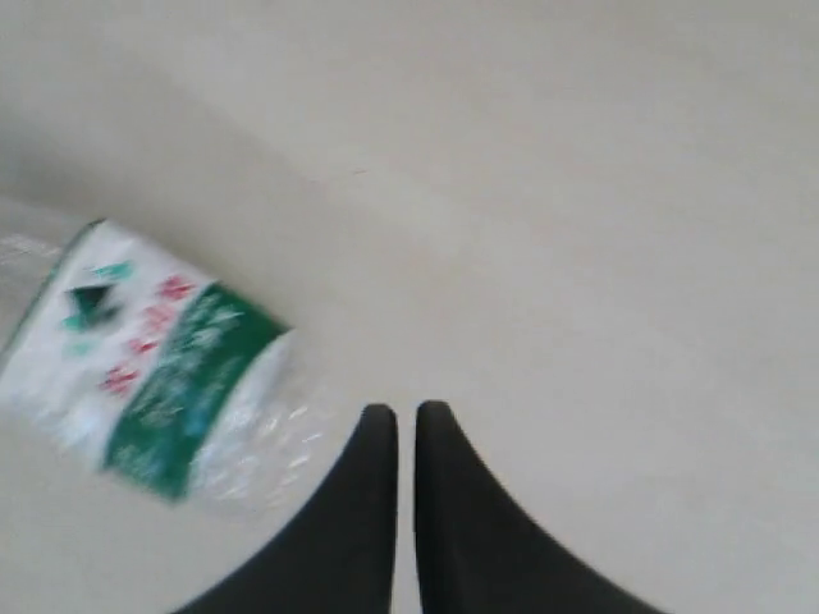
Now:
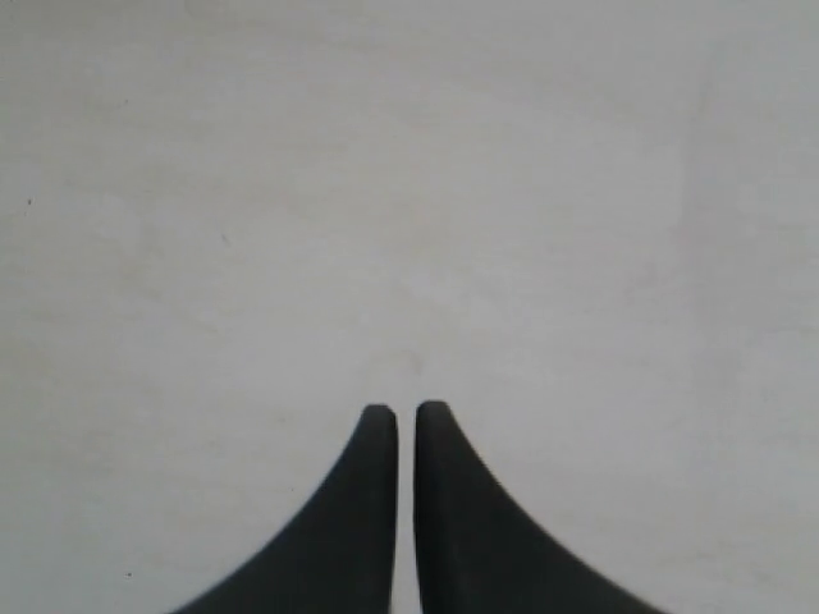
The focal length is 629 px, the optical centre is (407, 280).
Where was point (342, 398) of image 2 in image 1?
[608, 500]
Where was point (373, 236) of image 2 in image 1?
[706, 331]
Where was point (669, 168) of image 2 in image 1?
out of view
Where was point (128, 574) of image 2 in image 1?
hidden
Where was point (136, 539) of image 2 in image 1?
hidden
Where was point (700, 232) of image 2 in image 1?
out of view
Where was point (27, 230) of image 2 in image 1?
[331, 202]
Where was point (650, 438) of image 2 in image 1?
out of view
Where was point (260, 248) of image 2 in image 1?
[569, 302]
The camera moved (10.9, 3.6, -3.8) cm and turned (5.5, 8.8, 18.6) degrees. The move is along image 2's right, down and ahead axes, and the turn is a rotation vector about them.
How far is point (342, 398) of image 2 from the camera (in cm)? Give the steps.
Same point in image 1: (608, 500)
Lens distortion: small
With the camera's turn undone = (608, 500) rotated by (-5.5, -8.8, -18.6) degrees = (580, 497)
Shift in x = 580 - 342 = 238 px
Pixels from centre = 580 - 407 = 173 px
Depth = (focal length * move right - pixels from centre * move ahead) / shift = (629 * 10.9 - 173 * (-3.8)) / 238 = (6856.1 - (-657.4)) / 238 = 7513.5 / 238 = 31.6 cm
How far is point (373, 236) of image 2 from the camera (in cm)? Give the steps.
Same point in image 1: (706, 331)
Lens distortion: small
With the camera's turn undone = (706, 331) rotated by (-5.5, -8.8, -18.6) degrees = (607, 308)
Shift in x = 607 - 373 = 234 px
Pixels from centre = 607 - 407 = 200 px
Depth = (focal length * move right - pixels from centre * move ahead) / shift = (629 * 10.9 - 200 * (-3.8)) / 234 = (6856.1 - (-760)) / 234 = 7616.1 / 234 = 32.5 cm
